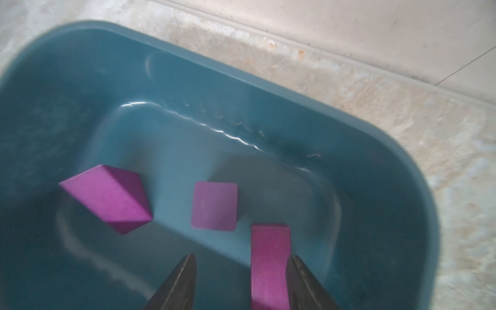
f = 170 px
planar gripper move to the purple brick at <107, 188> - Left 9.8 centimeters; up 1.5 centimeters.
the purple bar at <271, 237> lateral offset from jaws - Right 2.1 centimeters.
